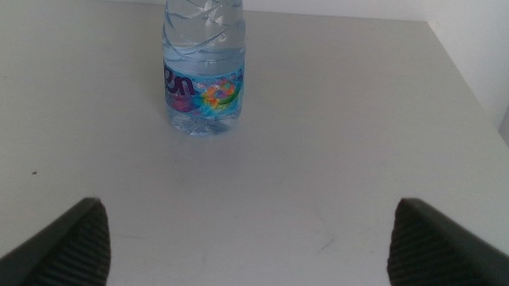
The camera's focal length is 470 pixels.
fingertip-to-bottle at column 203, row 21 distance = 236 mm
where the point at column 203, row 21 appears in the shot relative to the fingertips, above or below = above
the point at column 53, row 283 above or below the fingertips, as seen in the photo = below
